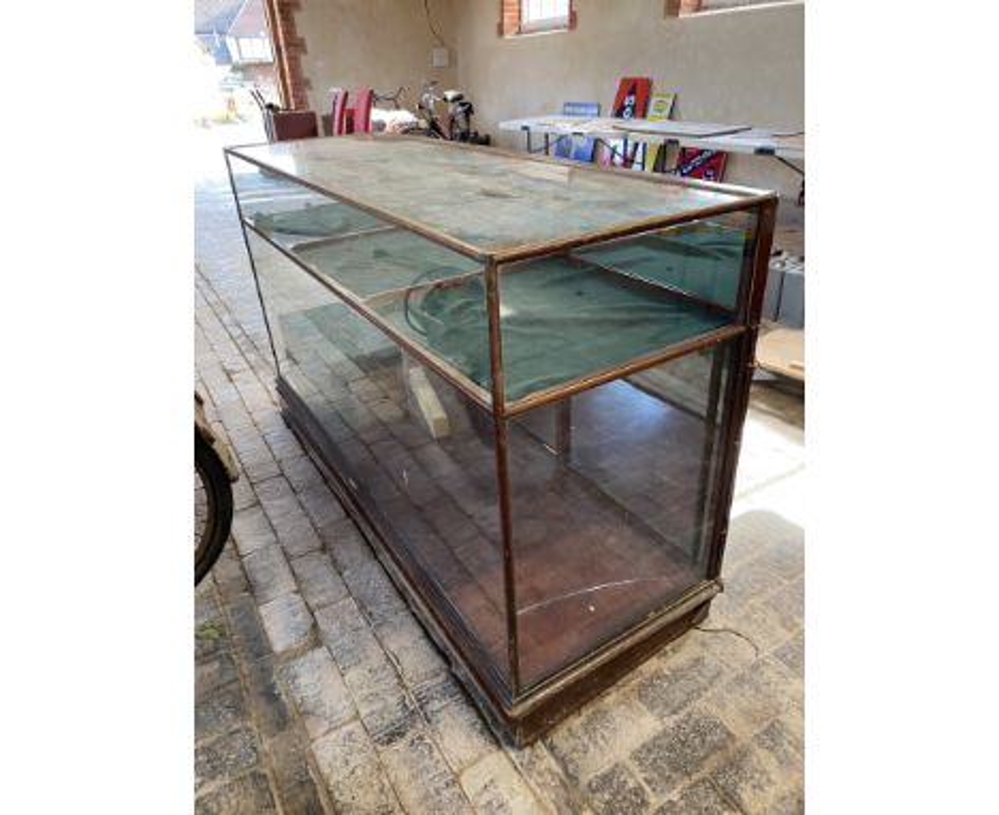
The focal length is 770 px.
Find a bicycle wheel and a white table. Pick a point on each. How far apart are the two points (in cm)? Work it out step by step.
Bicycle wheel: at (210, 506), depth ≈ 214.5 cm
White table: at (669, 135), depth ≈ 457.9 cm
Offset across the image ≈ 264.0 cm
Depth offset = 457.9 − 214.5 = 243.4 cm
Total distance = √(offset across the image² + depth offset²) = √(264.0² + 243.4²) = 359.1 cm
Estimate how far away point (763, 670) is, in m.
1.909
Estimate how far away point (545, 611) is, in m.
1.923
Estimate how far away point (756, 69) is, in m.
4.909
